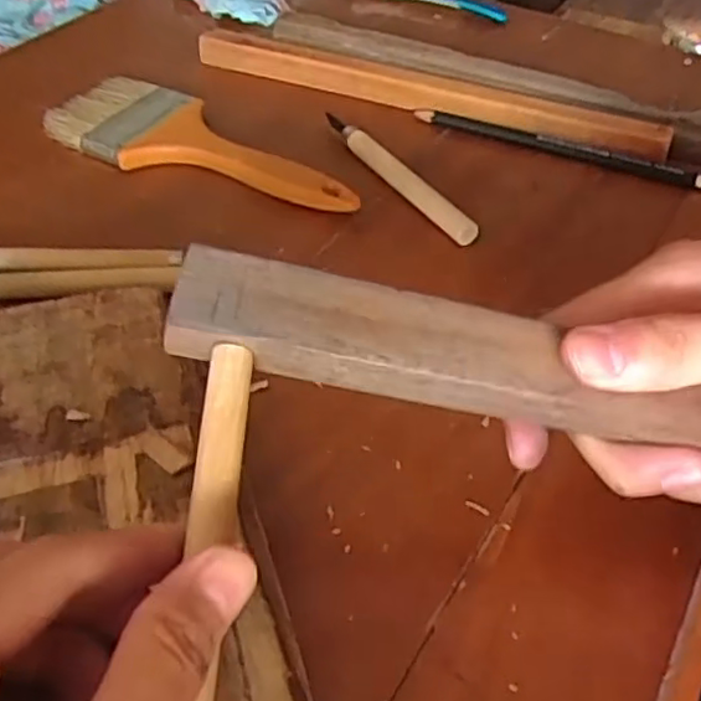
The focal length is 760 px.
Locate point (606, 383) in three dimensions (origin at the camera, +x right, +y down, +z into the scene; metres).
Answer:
(0.070, 0.009, 0.209)

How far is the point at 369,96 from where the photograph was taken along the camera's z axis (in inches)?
18.37

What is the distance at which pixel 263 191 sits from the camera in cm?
39.8

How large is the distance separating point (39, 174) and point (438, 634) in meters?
0.327

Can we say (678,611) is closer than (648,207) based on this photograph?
Yes

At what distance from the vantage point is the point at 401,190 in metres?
0.398

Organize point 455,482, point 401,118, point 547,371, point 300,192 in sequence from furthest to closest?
point 401,118
point 300,192
point 455,482
point 547,371

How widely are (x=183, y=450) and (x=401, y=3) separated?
17.92 inches

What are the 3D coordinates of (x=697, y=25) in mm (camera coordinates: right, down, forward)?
(495, -463, 1090)

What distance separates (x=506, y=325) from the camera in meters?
0.220

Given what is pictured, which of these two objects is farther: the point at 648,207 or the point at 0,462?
the point at 648,207

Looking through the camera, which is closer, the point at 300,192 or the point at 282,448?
the point at 282,448

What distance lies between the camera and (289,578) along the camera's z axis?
0.813ft

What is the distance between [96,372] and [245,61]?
11.88 inches

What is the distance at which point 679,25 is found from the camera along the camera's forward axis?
108.3cm

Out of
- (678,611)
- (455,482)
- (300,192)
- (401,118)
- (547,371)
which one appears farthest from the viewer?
(401,118)

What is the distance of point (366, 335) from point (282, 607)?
0.094m

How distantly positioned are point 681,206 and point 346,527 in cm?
25.9

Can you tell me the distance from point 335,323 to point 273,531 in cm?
8.9

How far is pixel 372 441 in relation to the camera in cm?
28.7

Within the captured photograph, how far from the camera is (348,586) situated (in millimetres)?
249

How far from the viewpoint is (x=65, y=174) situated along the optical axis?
16.37 inches

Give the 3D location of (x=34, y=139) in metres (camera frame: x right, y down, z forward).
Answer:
(-0.186, -0.124, 0.442)
